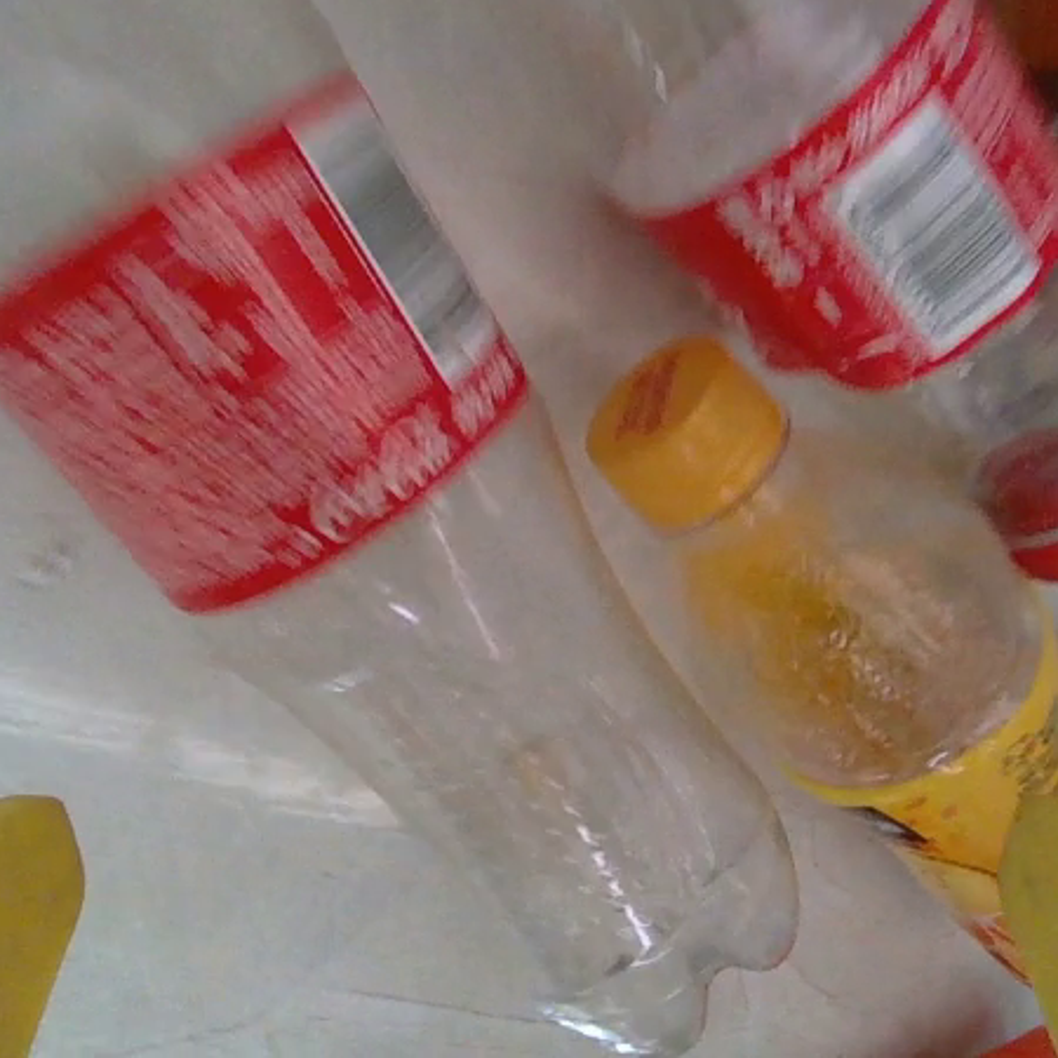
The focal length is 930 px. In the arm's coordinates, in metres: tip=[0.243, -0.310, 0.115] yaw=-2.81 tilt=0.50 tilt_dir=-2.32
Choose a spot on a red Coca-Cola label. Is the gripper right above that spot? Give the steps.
Red Coca-Cola label: at (255, 365)
Spot straight below the gripper: (403, 684)
Error right in the picture ≈ -0.019 m
Error up in the picture ≈ 0.047 m
Picture right, in the arm's axes = (cos(yaw), sin(yaw)) = (cos(-2.81), sin(-2.81)) = (-0.946, -0.326)
Picture up, in the arm's axes = (-sin(yaw), cos(yaw)) = (0.326, -0.946)
Move = error right × picture right + error up × picture up = -0.019 × (-0.946, -0.326) + 0.047 × (0.326, -0.946) = (0.033, -0.038) m
New position = tip + move = (0.243, -0.310) + (0.033, -0.038) = (0.276, -0.348) m
Distance to move = √(0.033² + (-0.038)²) = 0.050 m
Lined up (within 0.02 m)? 0.050 ≥ 0.02, so no
